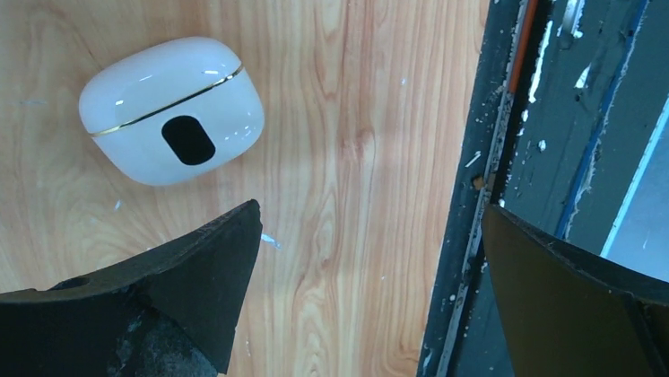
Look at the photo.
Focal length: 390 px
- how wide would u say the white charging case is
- 5.2 cm
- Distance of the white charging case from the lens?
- 12.4 cm
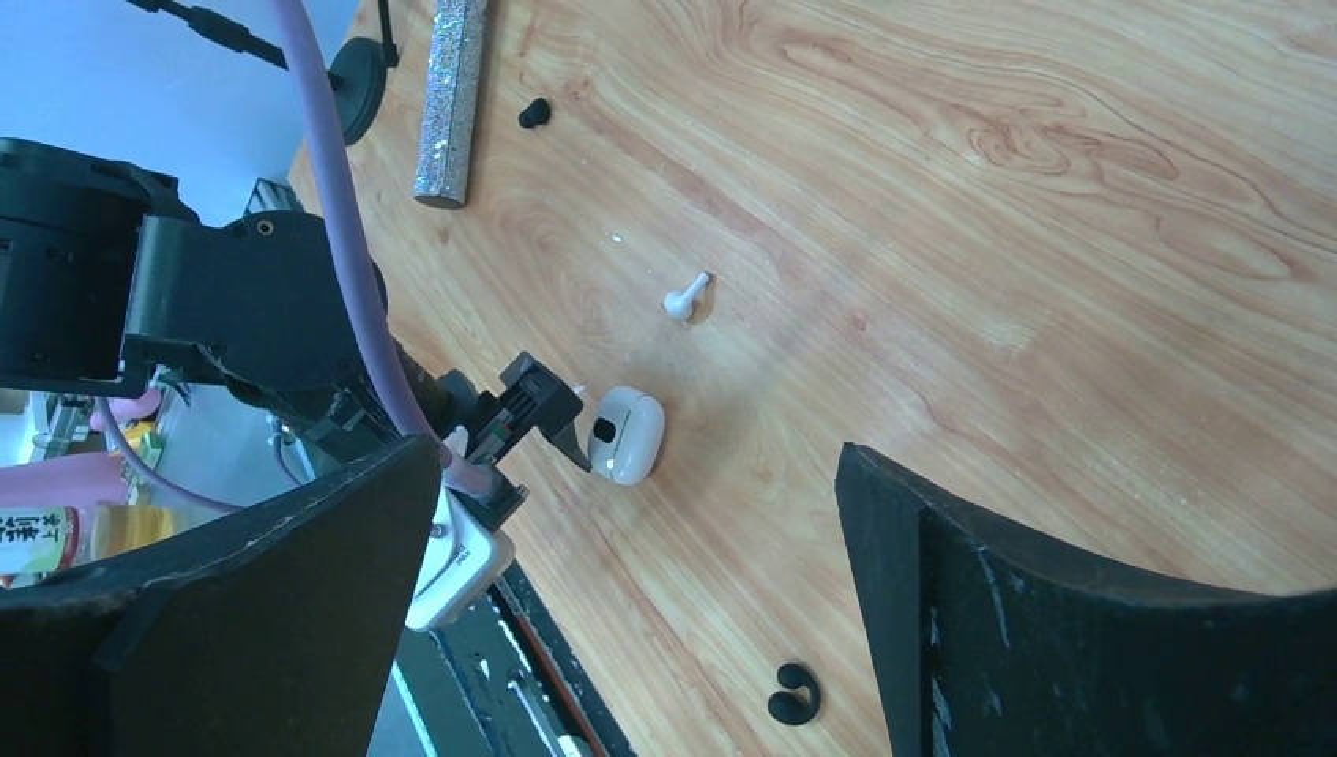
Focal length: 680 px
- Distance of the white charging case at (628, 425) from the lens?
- 38.0 cm
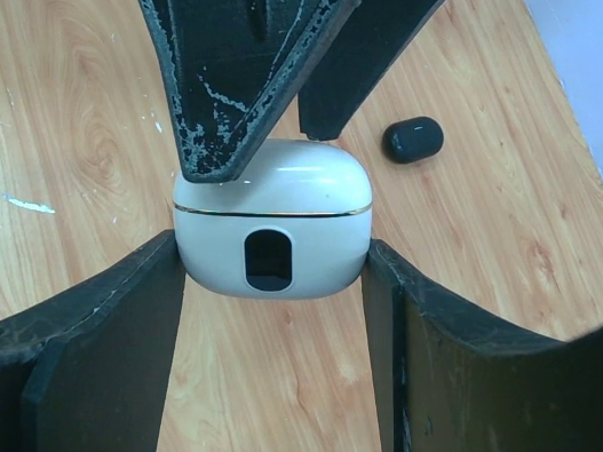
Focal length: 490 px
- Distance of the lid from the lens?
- 12.2 cm
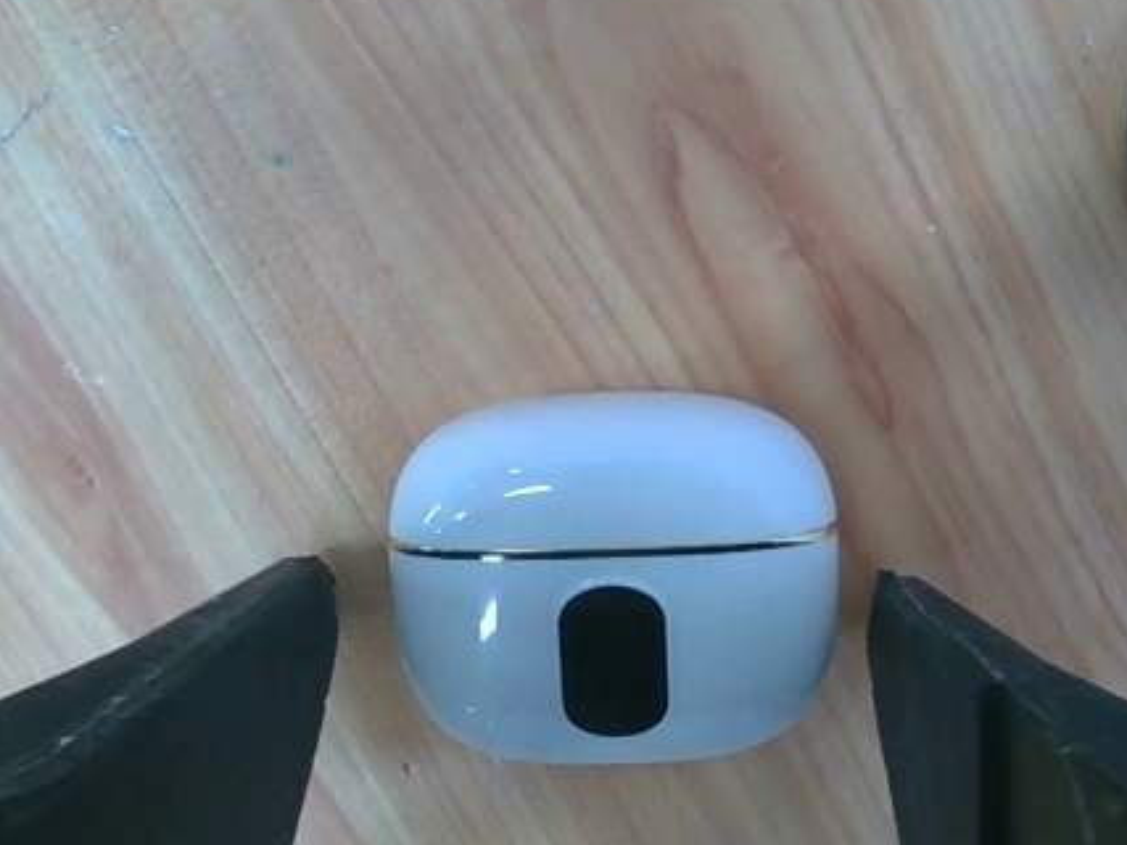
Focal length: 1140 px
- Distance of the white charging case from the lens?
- 12.5 cm
